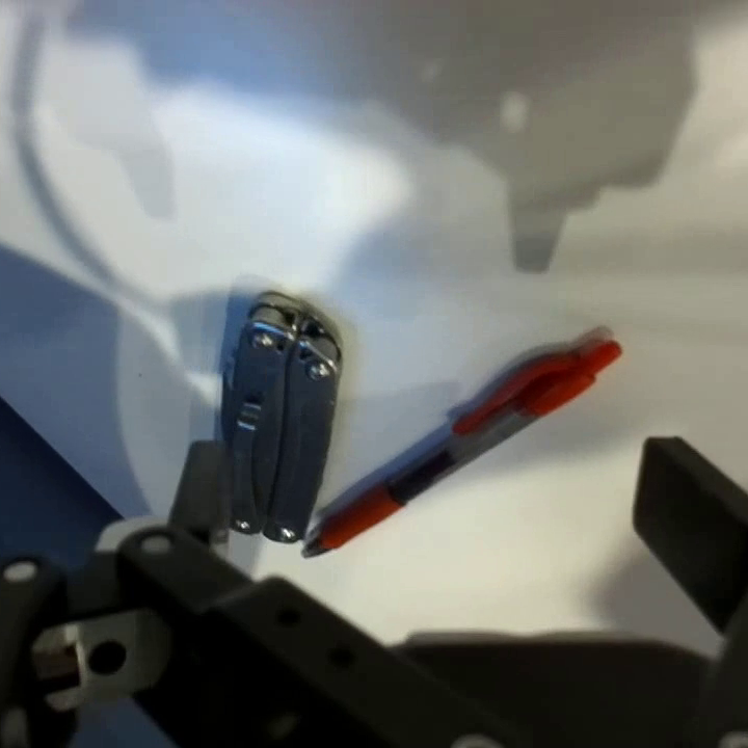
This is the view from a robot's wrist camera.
Work out how far the silver metal multi-tool is from the camera's viewpoint.
1. 0.081 meters
2. 0.049 meters
3. 0.132 meters
4. 0.217 meters
4
Verify: width of the silver metal multi-tool > 0.06 meters?
1. Yes
2. No
2
